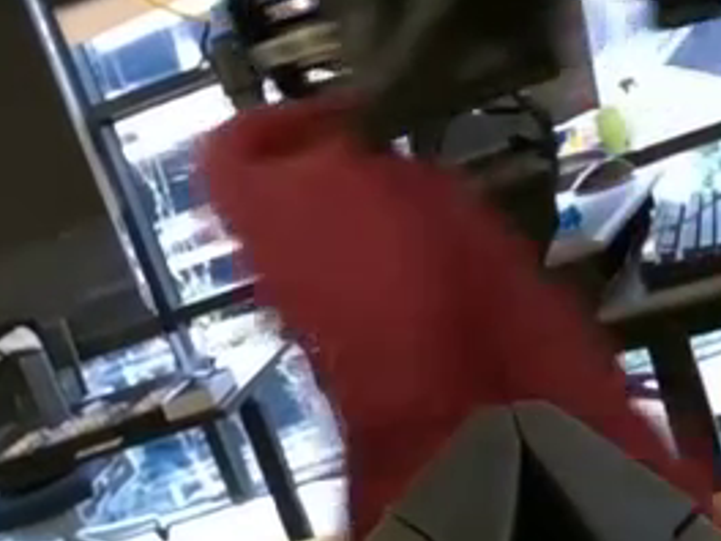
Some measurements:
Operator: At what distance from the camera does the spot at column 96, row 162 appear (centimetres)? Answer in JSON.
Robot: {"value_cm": 345.1}
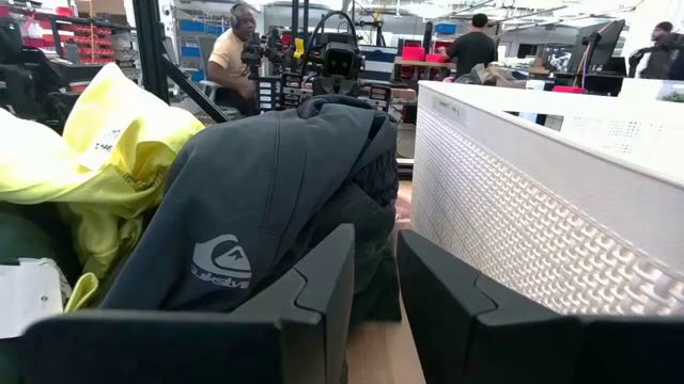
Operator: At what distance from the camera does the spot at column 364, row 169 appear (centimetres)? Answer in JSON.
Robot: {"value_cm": 23.9}
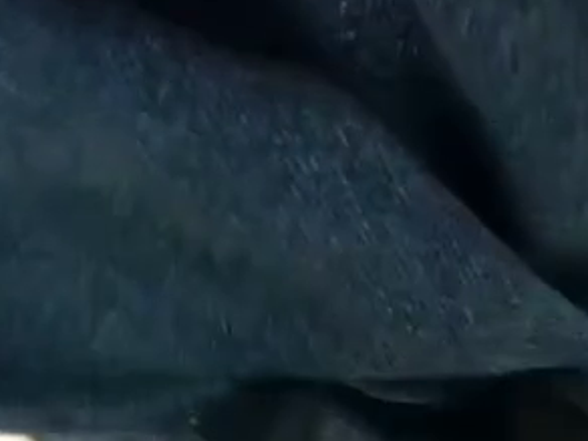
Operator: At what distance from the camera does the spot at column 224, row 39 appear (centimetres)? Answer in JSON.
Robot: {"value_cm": 7.4}
